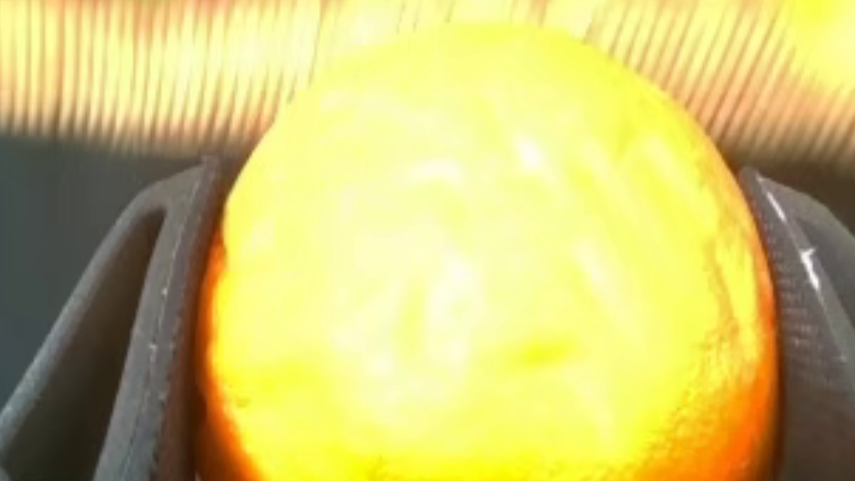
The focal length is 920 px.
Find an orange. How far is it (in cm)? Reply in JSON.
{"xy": [488, 326], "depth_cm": 9.0}
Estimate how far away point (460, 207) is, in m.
0.10
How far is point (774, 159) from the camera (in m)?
0.23
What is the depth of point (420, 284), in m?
0.09
